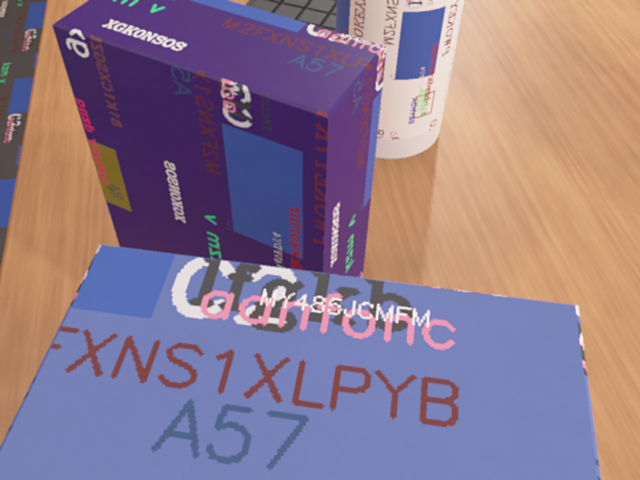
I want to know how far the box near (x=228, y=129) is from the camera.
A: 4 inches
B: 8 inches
B: 8 inches
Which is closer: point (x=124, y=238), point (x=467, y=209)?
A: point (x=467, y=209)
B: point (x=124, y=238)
B: point (x=124, y=238)
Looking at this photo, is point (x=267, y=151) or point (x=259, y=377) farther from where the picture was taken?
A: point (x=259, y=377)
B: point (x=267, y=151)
B: point (x=267, y=151)
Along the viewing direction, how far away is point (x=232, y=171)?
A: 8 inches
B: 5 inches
A: 8 inches
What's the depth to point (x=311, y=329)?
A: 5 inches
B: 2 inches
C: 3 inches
A: 5 inches
